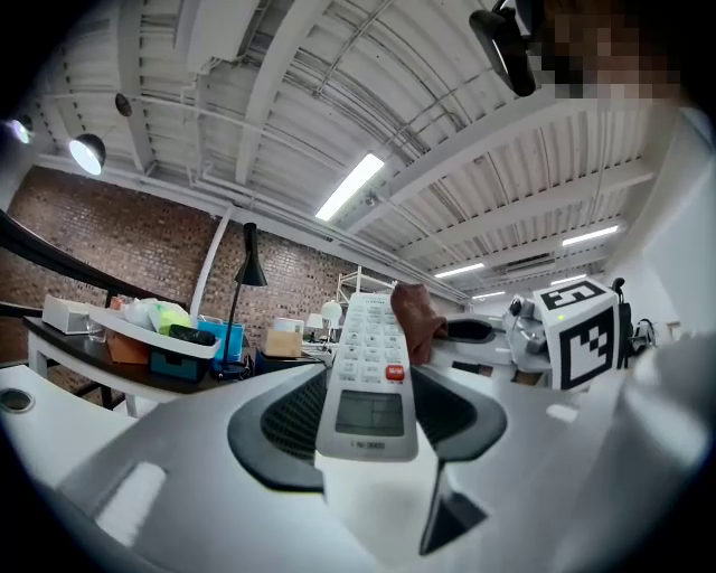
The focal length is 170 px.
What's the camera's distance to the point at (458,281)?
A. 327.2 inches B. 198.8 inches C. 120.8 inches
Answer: B
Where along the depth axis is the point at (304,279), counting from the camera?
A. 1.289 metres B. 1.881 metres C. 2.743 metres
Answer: C
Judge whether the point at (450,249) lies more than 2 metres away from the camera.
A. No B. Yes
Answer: B
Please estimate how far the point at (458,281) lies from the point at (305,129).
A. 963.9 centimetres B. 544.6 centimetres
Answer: B
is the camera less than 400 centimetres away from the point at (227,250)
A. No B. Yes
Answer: B
